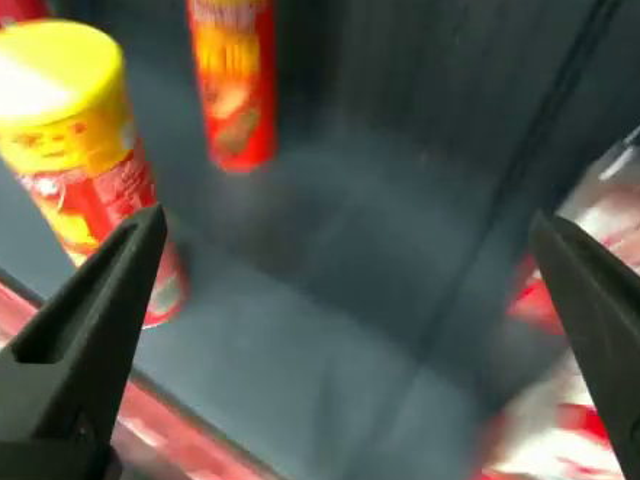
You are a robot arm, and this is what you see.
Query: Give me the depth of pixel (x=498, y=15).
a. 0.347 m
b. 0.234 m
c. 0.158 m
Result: a
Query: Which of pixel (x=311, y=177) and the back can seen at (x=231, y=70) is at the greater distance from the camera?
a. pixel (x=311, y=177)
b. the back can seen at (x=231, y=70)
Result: a
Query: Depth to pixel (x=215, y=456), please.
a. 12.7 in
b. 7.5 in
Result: a
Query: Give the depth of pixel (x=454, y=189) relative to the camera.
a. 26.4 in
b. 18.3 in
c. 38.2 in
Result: b
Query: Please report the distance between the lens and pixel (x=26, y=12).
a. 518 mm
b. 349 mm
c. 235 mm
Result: a
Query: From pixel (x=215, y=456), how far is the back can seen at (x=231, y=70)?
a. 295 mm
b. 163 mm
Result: a
